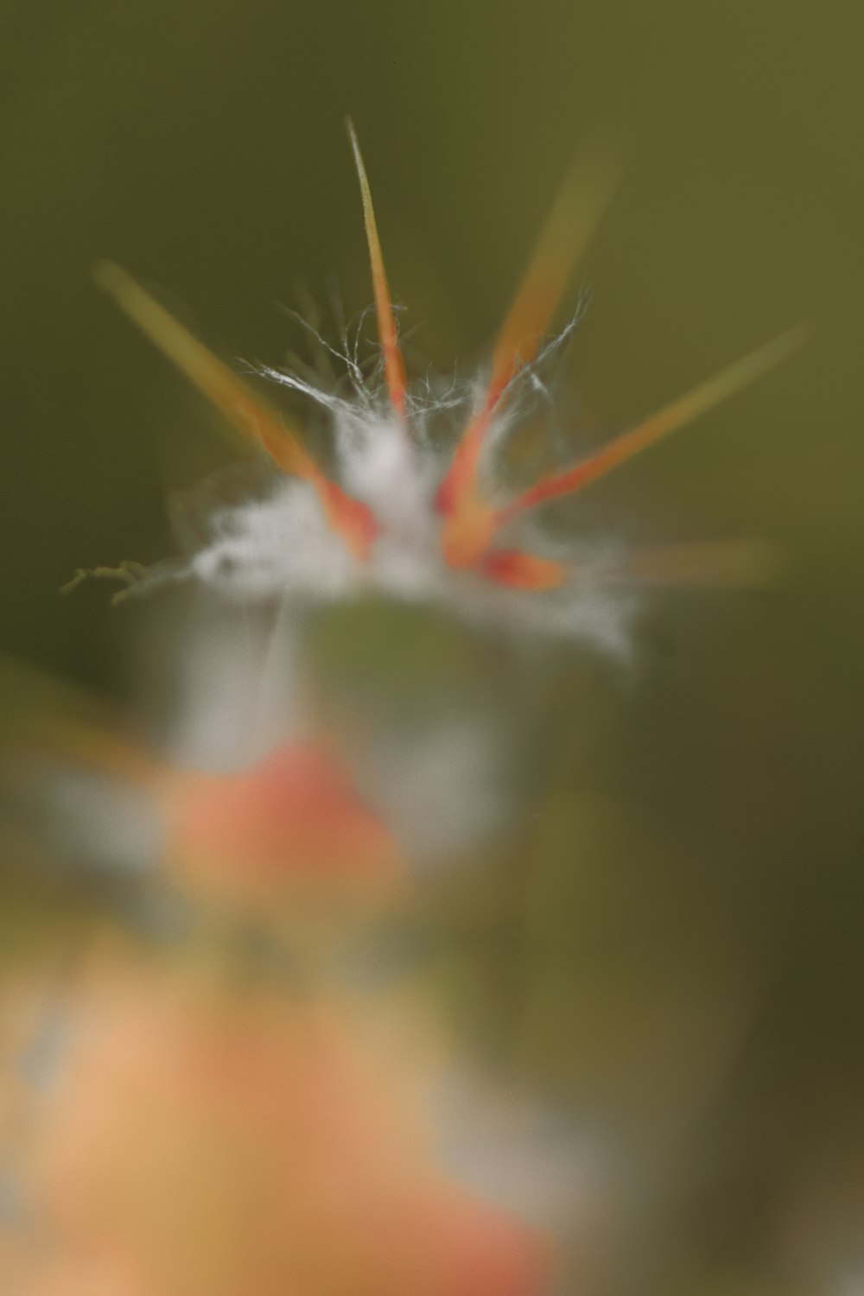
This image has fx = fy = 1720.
Distance of the white wool @ (402, 549) from the lens? 3.6 cm.
Judging from the image, how far is the cluster of spines @ (506, 365) from the white wool @ (402, 549)? About 0.5 cm.
Let me know the depth of the cluster of spines. Depth: 3.7 cm.
distance camera pixel (14, 1029) I'd estimate 3.7 cm.
